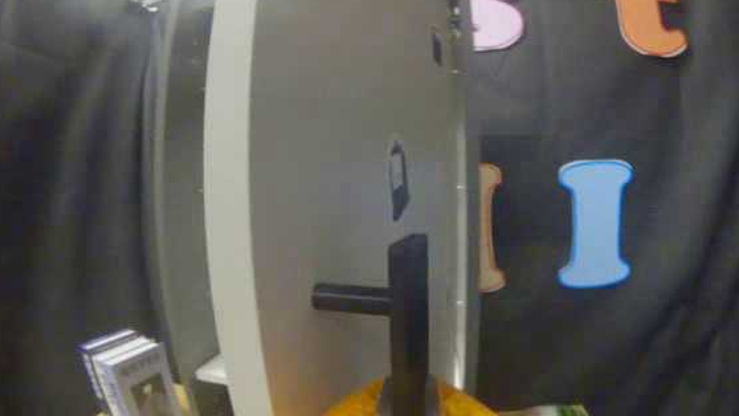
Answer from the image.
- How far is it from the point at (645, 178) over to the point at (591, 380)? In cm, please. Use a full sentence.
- The real-world distance between the point at (645, 178) and the point at (591, 380) is approximately 52.2 cm.
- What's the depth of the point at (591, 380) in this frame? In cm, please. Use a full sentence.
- The camera is separated from the point at (591, 380) by 80.3 cm.
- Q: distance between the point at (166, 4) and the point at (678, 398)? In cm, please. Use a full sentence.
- The vector from the point at (166, 4) to the point at (678, 398) has a length of 185.3 cm.
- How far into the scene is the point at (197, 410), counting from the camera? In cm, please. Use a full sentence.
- Measured from the camera, the point at (197, 410) is 51.4 cm away.
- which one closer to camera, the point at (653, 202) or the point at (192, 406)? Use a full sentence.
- Looking at the point at (653, 202) and the point at (192, 406), what sits nearer the lens is the point at (192, 406).
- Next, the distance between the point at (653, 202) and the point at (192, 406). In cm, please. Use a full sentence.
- Between the point at (653, 202) and the point at (192, 406), the distance is 88.8 cm.
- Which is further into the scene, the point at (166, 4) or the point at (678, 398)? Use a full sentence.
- Comparing the point at (678, 398) and the point at (166, 4), the more distant object is the point at (166, 4).
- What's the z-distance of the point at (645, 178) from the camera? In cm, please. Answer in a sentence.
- The distance between the camera and the point at (645, 178) comes out to 71.1 cm.
